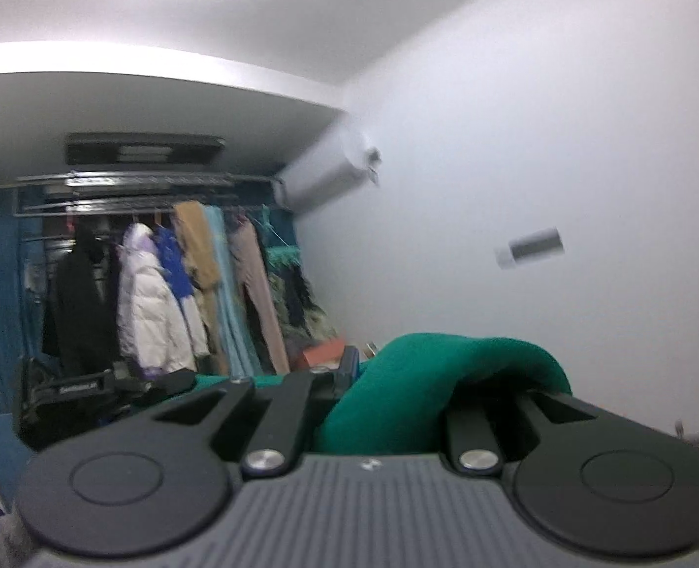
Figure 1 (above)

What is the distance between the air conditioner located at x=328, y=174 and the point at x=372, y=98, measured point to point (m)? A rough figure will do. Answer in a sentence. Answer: The distance separating the air conditioner located at x=328, y=174 and the point at x=372, y=98 is roughly 0.6m.
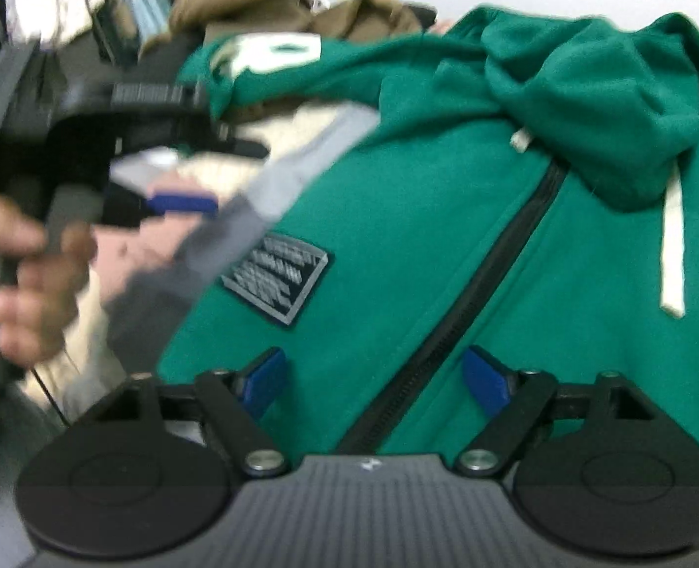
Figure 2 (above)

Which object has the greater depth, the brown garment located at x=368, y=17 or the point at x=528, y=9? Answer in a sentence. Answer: Between the brown garment located at x=368, y=17 and the point at x=528, y=9, the object deeper in the scene is the point at x=528, y=9.
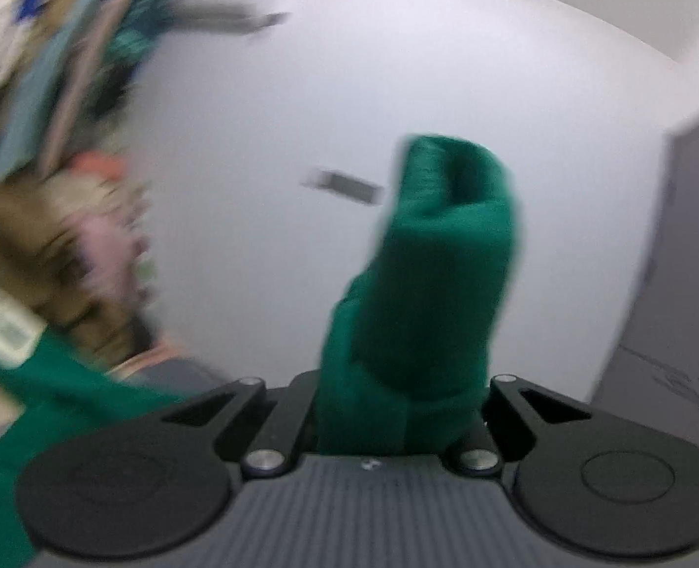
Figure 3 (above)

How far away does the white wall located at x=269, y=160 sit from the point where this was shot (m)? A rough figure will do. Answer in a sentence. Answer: From the lens, the white wall located at x=269, y=160 is about 1.6m away.
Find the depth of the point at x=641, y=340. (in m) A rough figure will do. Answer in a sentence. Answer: The camera sees the point at x=641, y=340 at a depth of 1.1m.
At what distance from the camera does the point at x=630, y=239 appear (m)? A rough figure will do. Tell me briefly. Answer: The point at x=630, y=239 sits 1.2m from the camera.
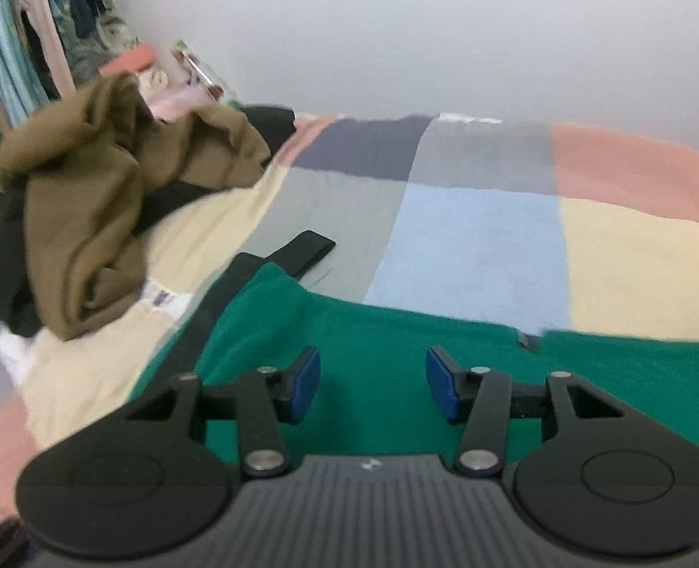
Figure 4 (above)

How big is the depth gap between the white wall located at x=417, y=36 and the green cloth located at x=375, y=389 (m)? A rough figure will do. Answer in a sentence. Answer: The front-to-back separation from the green cloth located at x=375, y=389 back to the white wall located at x=417, y=36 is 0.9m.
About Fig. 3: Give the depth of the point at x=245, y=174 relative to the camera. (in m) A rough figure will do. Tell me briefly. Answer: From the lens, the point at x=245, y=174 is about 1.7m away.
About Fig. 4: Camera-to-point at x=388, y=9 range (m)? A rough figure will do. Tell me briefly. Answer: From the lens, the point at x=388, y=9 is about 1.1m away.
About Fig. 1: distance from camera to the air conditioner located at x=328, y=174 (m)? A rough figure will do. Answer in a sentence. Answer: The z-distance from the camera to the air conditioner located at x=328, y=174 is 2.2m.
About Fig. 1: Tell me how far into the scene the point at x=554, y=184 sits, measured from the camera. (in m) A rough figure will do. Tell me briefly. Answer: The scene depth at the point at x=554, y=184 is 1.4m.
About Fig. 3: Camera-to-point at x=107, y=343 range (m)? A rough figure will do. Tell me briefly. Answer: The depth of the point at x=107, y=343 is 0.6m.
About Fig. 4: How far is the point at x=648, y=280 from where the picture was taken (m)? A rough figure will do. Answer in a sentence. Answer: Along the camera's viewing axis, the point at x=648, y=280 is 0.2m out.
